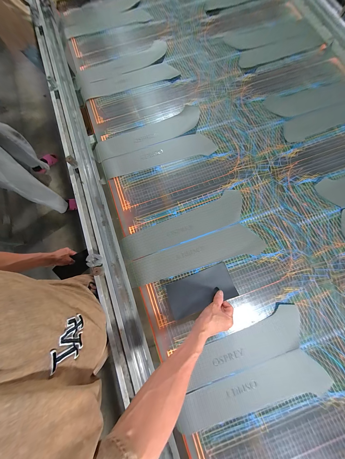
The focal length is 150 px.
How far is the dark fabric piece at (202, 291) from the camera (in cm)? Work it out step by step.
Edge pixels: (168, 305), (232, 279)
Physical size ≈ 20.6 cm
Apparent size = sqrt((232 - 168)^2 + (305 - 279)^2) = 69 px
Distance from the camera = focal length * physical size / apparent size = 150 * 20.6 / 69 = 44.8 cm
